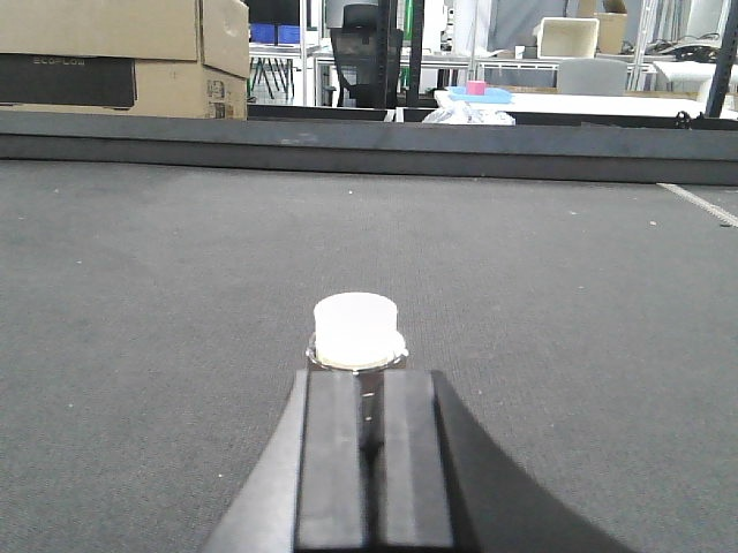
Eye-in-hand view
In camera coordinates, the spot at (600, 272) has a depth of 58.9 centimeters.
The spot at (600, 272) and the spot at (412, 387) sit about 53.7 centimeters from each other.
The camera depth at the spot at (450, 507) is 7.9 centimeters.
The spot at (527, 295) lies at roughly 53.5 centimeters from the camera.
The real-world distance between the spot at (629, 311) and the spot at (527, 295) is approximately 8.6 centimeters.
